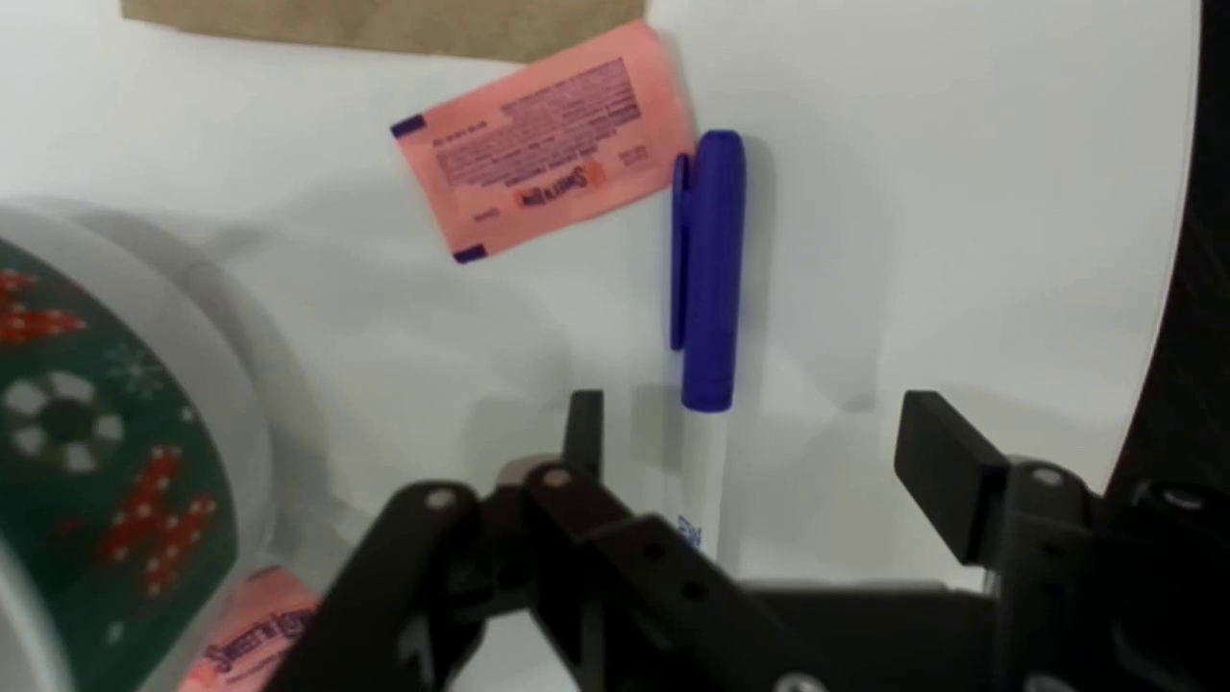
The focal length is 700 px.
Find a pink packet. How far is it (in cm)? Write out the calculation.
Position in the image: (557, 142)
Opposite edges: (427, 197), (679, 91)
Span in the image = sqrt((679 - 427)**2 + (197 - 91)**2) = 273 px
Physical span ~ 6.1 cm
Distance from the camera = focal length * physical span / span in the image = 700 * 6.1 / 273 = 15.6 cm
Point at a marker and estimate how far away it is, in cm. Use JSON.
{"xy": [711, 181], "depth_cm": 15.1}
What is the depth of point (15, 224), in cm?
12.8
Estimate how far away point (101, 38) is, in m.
0.151
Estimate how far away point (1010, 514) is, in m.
0.103
